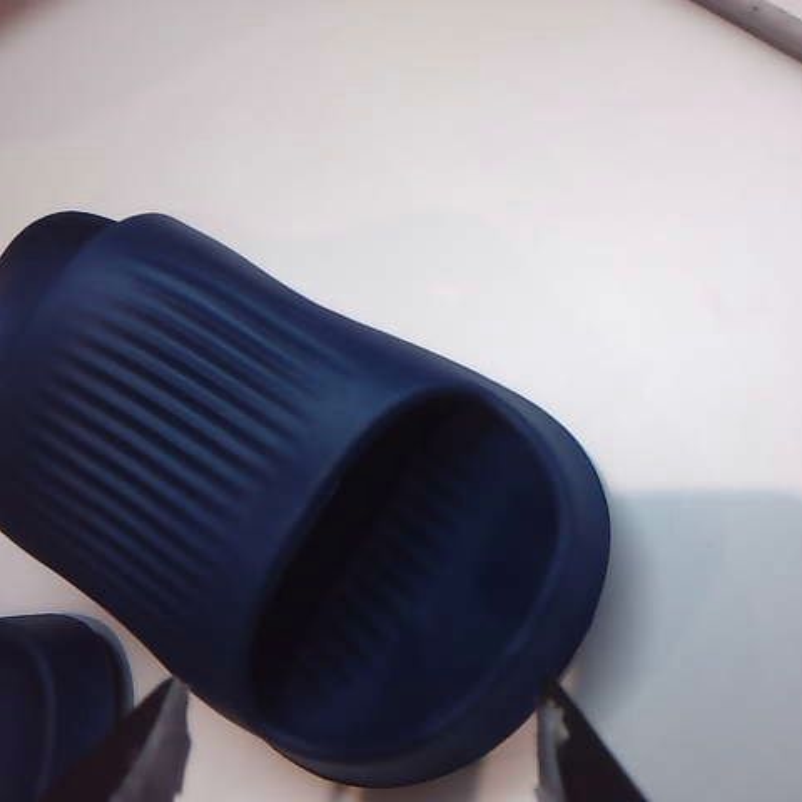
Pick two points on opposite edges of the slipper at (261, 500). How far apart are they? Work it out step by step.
Actual size ≈ 9.5 cm
Edges: (175, 672), (353, 322)
Apparent size = √((353 − 175)² + (672 − 322)²) = 393 px
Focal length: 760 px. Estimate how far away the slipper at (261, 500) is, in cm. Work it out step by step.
Depth = focal length × actual size ÷ apparent size = 760 × 9.5 ÷ 393 = 18.4 cm
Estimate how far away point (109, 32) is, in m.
0.40
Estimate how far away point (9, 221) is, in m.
0.39
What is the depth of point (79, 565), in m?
0.19
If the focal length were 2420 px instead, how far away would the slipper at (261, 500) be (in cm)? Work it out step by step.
Depth = focal length × actual size ÷ apparent size = 2420 × 9.5 ÷ 393 = 58.5 cm
